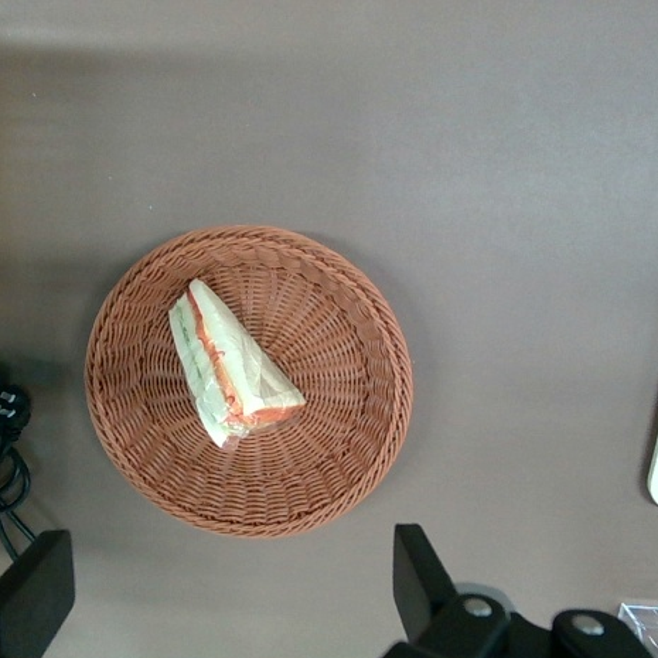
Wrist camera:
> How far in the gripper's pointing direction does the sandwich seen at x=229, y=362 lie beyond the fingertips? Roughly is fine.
Close to 27 centimeters.
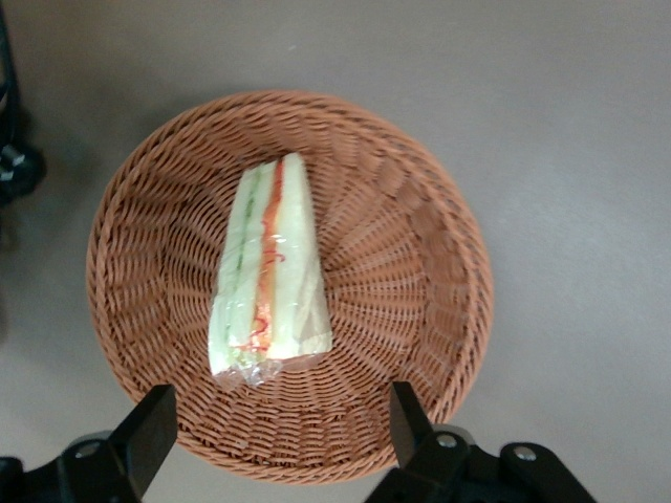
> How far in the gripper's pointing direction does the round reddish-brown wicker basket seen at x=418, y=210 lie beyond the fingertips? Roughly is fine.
Close to 14 centimeters.
